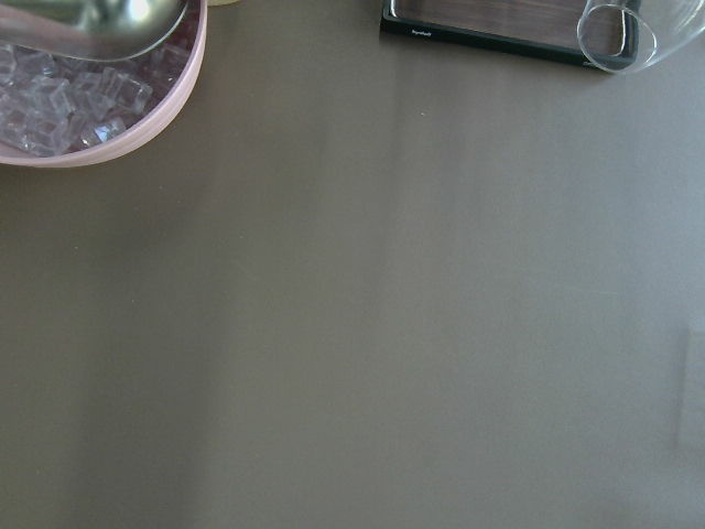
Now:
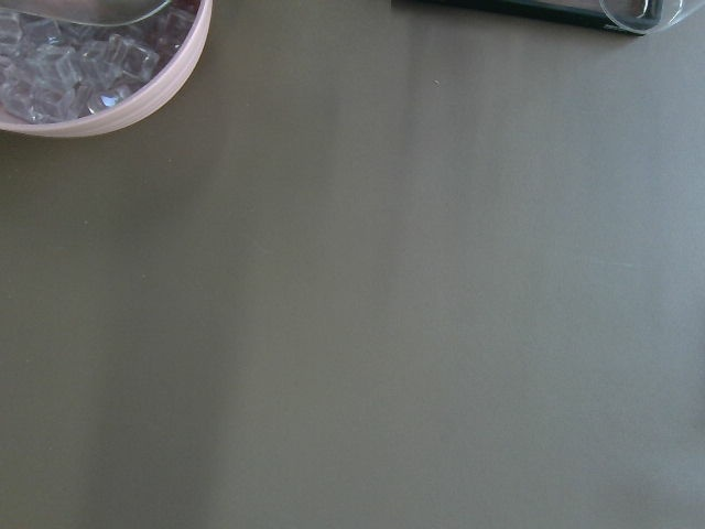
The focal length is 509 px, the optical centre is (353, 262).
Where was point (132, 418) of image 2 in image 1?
[120, 443]
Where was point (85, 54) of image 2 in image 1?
[79, 86]
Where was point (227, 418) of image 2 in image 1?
[215, 443]
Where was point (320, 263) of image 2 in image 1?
[308, 290]
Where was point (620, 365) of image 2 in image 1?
[598, 390]
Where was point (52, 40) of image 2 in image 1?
[46, 70]
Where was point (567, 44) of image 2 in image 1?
[548, 80]
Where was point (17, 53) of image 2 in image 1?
[10, 83]
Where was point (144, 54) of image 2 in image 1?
[138, 87]
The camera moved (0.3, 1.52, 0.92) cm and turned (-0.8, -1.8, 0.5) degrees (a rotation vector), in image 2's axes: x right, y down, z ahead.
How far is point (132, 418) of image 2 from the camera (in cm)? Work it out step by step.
In image 1: (120, 443)
Lens distortion: small
Without the rotation = (120, 443) rotated by (0.8, 1.8, -0.5) degrees = (142, 435)
Disparity in y = 435 - 418 = 17 px
Pixels from centre = 435 - 262 = 173 px
Depth = (focal length × move down - pixels from centre × move ahead) / disparity = (509 × 1.52 - 173 × 0.92) / 17 = (773.68 - 159.16) / 17 = 614.52 / 17 = 36.1 cm
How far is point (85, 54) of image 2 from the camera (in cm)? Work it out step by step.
In image 1: (79, 86)
Lens distortion: small
Without the rotation = (79, 86) rotated by (0.8, 1.8, -0.5) degrees = (96, 83)
Disparity in y = 83 - 54 = 29 px
Pixels from centre = 83 - 262 = -179 px
Depth = (focal length × move down - pixels from centre × move ahead) / disparity = (509 × 1.52 - (-179) × 0.92) / 29 = (773.68 - (-164.68)) / 29 = 938.36 / 29 = 32.4 cm
